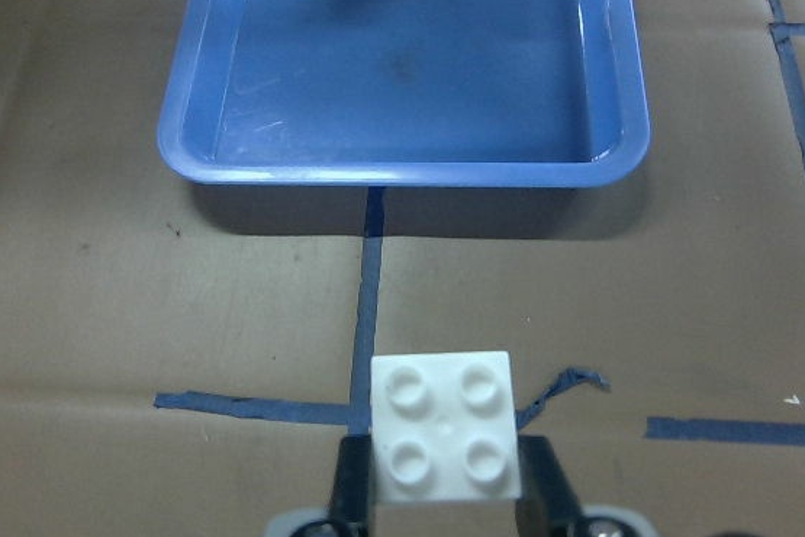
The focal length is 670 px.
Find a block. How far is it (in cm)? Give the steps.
Position in the image: (444, 431)
Endpoints: (442, 354), (448, 499)
Size in the image = √((448 − 442)² + (499 − 354)²) = 145 px
Physical size ≈ 3.1 cm
Distance from the camera = focal length × physical size / size in the image = 670 × 3.1 / 145 = 14.3 cm
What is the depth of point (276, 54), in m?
0.43
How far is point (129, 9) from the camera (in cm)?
45.7
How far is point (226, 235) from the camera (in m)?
0.37
